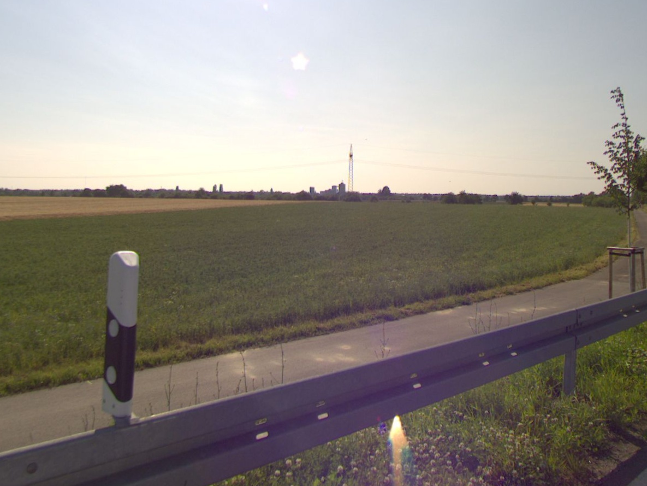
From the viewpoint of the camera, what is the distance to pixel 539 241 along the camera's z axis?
42.1 m

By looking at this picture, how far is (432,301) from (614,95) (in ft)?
27.4

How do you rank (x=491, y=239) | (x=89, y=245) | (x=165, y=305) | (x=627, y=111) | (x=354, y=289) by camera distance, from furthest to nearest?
(x=491, y=239), (x=89, y=245), (x=354, y=289), (x=165, y=305), (x=627, y=111)

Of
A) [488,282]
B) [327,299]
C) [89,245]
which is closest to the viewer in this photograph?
[327,299]

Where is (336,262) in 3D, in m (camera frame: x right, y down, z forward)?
(0.65, 0.89, 26.77)

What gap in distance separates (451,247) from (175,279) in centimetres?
2036

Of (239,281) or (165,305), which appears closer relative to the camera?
(165,305)

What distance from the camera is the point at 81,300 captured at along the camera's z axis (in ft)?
52.8

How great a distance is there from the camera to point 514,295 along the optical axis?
67.1 ft

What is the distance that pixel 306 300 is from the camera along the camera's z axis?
16.9 metres

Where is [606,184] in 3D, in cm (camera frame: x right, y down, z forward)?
(664, -133, 1268)

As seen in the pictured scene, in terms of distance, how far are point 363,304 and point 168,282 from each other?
698cm

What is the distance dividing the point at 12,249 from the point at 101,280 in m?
14.5

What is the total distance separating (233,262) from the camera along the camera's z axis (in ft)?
81.8

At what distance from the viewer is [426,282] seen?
20701 millimetres

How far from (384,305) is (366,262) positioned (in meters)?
8.71

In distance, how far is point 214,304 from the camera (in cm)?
1551

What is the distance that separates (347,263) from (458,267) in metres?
5.65

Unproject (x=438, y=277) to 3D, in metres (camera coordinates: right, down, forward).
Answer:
(4.54, 1.32, 21.54)

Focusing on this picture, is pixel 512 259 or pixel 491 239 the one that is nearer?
pixel 512 259

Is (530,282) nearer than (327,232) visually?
Yes

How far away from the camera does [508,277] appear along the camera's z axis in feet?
78.0

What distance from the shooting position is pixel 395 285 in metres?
19.5
